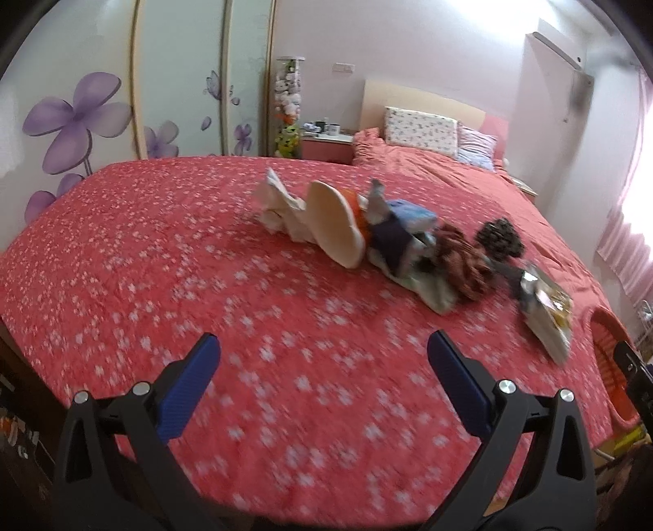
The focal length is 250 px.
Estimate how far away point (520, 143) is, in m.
1.752
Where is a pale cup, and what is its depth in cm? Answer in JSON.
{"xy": [335, 224], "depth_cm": 24.6}
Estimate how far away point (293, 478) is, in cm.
11.1
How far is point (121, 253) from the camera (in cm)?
24.0
